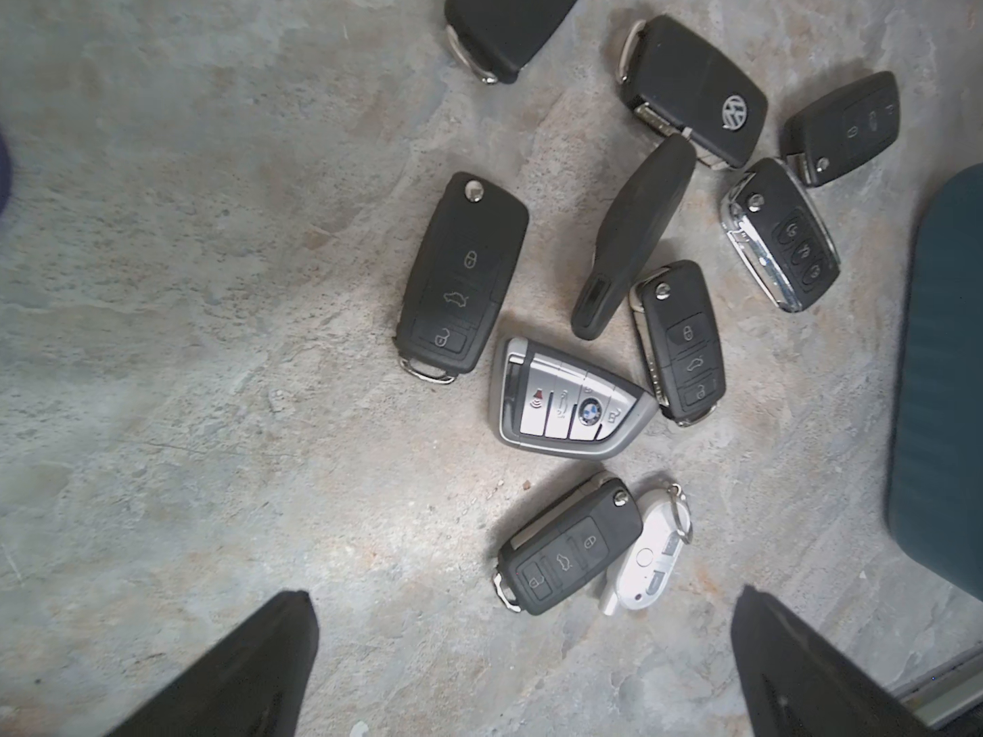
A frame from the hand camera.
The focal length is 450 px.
Input: how far do the fingers have to go forward to get to the white fob
Measure in mm. Leave out the unit.
Output: 80
Input: to reach the white fob do the jaws go right? True or false?
Output: true
